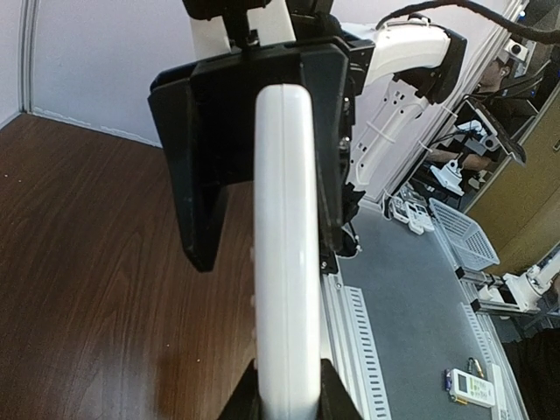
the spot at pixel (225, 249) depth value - 476 mm
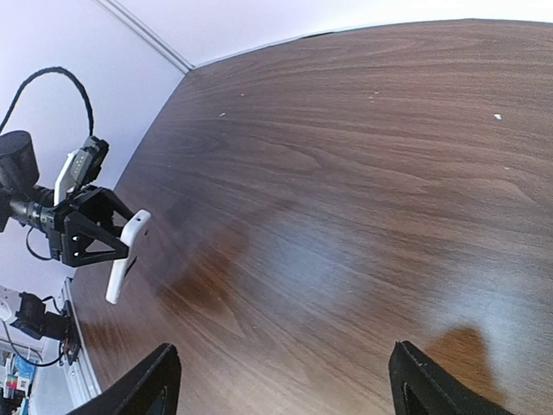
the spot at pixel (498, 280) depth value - 157 mm
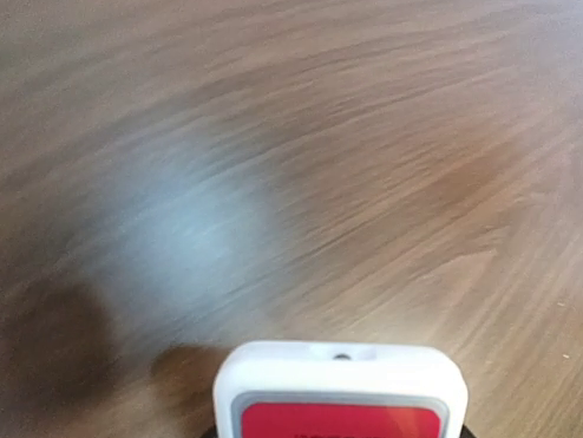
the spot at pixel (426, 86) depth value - 214 mm
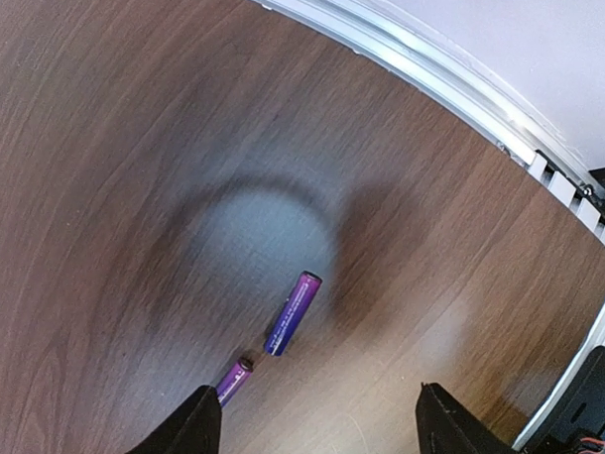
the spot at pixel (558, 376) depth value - 151 mm
